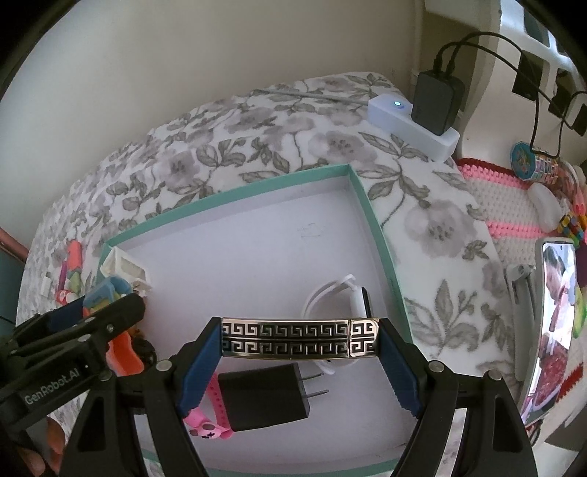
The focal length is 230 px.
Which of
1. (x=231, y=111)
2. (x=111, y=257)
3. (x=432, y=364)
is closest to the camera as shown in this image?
(x=432, y=364)

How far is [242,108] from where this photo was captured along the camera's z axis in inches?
11.77

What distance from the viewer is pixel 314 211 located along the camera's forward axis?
0.633ft

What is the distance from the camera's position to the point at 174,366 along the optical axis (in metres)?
0.068

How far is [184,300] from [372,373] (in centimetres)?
16.5

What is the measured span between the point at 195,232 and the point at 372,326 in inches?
7.21

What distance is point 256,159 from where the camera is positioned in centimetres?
23.9

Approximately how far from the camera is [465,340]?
0.131m

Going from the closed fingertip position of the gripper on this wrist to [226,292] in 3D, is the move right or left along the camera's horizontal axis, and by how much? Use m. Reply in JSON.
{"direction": "left", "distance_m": 0.059}

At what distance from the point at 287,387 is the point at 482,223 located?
221mm

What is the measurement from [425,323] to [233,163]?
25.6 centimetres

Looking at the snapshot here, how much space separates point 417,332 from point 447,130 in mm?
215

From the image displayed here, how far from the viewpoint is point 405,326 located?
0.124 m

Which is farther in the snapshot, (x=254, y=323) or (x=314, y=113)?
(x=314, y=113)

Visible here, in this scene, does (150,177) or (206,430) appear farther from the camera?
(150,177)

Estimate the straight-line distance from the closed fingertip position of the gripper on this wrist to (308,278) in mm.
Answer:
48

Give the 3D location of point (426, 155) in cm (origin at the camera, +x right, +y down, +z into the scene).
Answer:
(14.5, -11.6, 20.6)

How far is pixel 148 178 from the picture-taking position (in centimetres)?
26.7

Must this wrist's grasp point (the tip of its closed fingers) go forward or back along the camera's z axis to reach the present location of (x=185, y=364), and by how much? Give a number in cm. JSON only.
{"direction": "back", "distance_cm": 5.9}

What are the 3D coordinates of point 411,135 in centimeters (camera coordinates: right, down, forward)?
(12.9, -13.9, 20.4)

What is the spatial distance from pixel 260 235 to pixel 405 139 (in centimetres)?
19.8

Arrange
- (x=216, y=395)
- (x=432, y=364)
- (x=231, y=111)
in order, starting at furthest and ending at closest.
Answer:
1. (x=231, y=111)
2. (x=216, y=395)
3. (x=432, y=364)

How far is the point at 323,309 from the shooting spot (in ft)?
0.523

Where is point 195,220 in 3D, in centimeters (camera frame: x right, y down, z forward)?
(-10.1, -3.8, 20.6)

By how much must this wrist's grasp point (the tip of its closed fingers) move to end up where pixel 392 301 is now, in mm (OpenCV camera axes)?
(64, -7, 14)

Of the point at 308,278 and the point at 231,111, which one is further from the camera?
the point at 231,111

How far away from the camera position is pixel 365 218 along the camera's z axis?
0.171m
